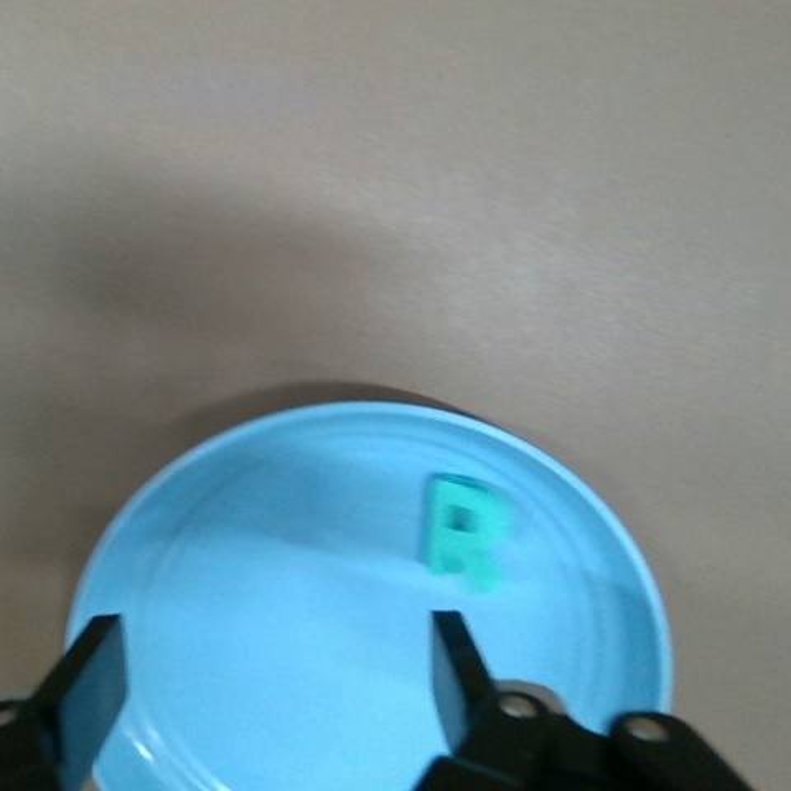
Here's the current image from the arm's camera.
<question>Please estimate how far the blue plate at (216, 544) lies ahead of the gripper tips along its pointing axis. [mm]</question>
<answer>58 millimetres</answer>
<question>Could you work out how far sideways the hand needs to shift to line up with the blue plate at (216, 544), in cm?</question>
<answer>2.4 centimetres left</answer>
